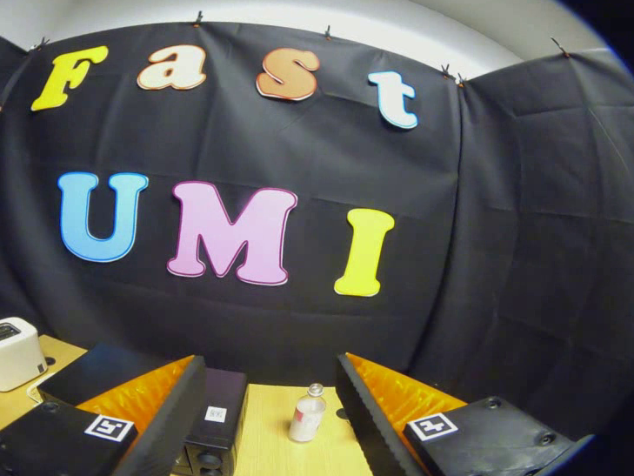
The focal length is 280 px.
- Could you check if the spot at (322,188) is closer to the camera than 100cm?
1. Yes
2. No
- 1
- So is the spot at (270,432) further from the camera than 87cm, would you say?
1. No
2. Yes
- 1
- How far does the camera sit from the spot at (363,58)?
1. 84cm
2. 126cm
- 1
